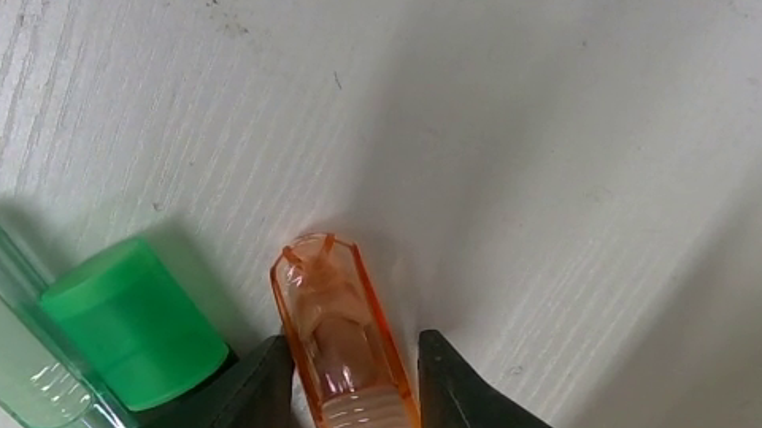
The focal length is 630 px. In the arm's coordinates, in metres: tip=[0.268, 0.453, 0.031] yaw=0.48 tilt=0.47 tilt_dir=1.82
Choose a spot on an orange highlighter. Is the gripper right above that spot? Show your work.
Orange highlighter: pixel (353, 379)
Spot straight below the gripper: (354, 347)
Gap right in the image ≈ -0.002 m
Gap up in the image ≈ 0.001 m
Image right, in the arm's axes = (cos(yaw), sin(yaw)) = (cos(0.48), sin(0.48)) = (0.887, 0.462)
Image up, in the arm's axes = (-sin(yaw), cos(yaw)) = (-0.462, 0.887)
Move = gap right × image right + gap up × image up = -0.002 × (0.887, 0.462) + 0.001 × (-0.462, 0.887) = (-0.002, 0.000) m
Goal = tip + move = (0.268, 0.453) + (-0.002, 0.000) = (0.266, 0.453) m
Length of the move = √((-0.002)² + 0.000²) = 0.002 m
Lined up (within 0.02 m)? 0.002 < 0.02, so yes
